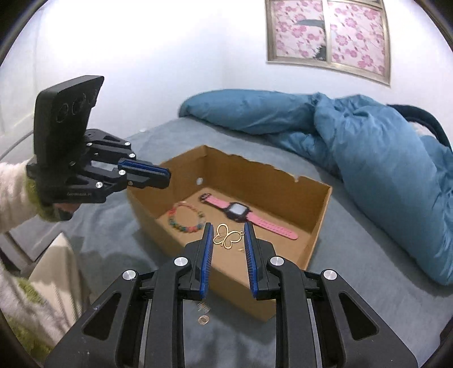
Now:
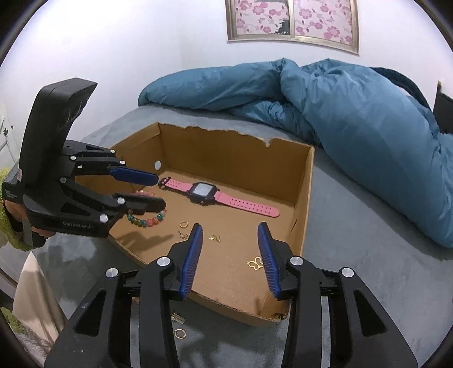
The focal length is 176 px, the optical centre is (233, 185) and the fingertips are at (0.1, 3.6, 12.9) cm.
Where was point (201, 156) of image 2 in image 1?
[240, 180]
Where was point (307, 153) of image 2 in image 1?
[327, 191]
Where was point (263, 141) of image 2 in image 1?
[293, 177]
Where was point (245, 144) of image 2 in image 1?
[278, 178]
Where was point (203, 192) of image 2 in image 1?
[238, 211]
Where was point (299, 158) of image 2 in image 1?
[319, 195]
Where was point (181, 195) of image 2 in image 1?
[219, 211]
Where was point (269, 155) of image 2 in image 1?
[296, 189]
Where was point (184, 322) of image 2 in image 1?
[209, 310]
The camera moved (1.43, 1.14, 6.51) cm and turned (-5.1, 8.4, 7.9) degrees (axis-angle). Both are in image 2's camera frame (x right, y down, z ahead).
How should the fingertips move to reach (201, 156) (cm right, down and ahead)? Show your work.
Same point in image 1: (240, 180)
Lens distortion: too large to triangulate
Depth by eye ≈ 32.1 cm
Right of the camera ≈ -6.0 cm
Down from the camera ≈ -5.5 cm
Offset = (right, down, depth) - fingertips = (-6.0, -5.5, 32.1) - (0.1, 3.6, 12.9) = (-6.1, -9.1, 19.2) cm
Between the fingers? no
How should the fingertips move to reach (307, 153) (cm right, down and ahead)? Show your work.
Same point in image 1: (327, 191)
Lens distortion: too large to triangulate
Depth by eye ≈ 23.4 cm
Right of the camera ≈ 10.8 cm
Down from the camera ≈ -4.7 cm
Offset = (right, down, depth) - fingertips = (10.8, -4.7, 23.4) - (0.1, 3.6, 12.9) = (10.7, -8.3, 10.5) cm
Between the fingers? no
